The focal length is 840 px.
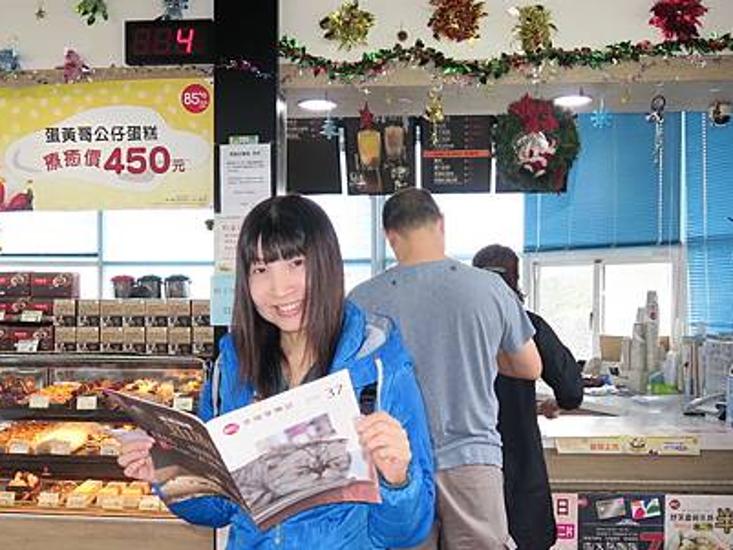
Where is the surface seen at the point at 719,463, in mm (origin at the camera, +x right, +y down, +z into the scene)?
(1632, 872, 3876)

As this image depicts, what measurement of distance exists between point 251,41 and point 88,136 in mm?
935

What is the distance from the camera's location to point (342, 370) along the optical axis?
1.60 m

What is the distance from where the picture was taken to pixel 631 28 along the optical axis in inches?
158

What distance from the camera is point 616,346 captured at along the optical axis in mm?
6796

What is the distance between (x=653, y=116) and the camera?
14.0 feet

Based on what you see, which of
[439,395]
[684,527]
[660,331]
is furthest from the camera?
[660,331]

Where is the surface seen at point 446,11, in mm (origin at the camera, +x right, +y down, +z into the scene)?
(373, -1223, 3990)

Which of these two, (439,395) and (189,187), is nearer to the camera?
(439,395)

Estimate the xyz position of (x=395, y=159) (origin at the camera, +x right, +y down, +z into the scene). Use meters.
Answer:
(0.16, -0.63, 4.69)

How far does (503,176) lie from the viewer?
4.48m

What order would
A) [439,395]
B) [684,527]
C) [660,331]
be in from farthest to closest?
[660,331] → [684,527] → [439,395]

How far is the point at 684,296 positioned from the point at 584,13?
3319mm

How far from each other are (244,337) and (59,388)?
268 centimetres

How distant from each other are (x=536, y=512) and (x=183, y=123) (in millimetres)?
2453

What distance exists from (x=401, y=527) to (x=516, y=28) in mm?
2972

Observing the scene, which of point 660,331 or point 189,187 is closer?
point 189,187

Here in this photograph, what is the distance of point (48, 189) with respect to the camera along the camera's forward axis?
4.16 meters

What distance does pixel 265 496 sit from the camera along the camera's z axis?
1507mm

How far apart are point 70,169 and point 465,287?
2347 millimetres

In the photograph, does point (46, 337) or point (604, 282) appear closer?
point (46, 337)

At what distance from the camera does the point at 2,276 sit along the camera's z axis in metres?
4.21

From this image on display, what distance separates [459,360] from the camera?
8.91 ft
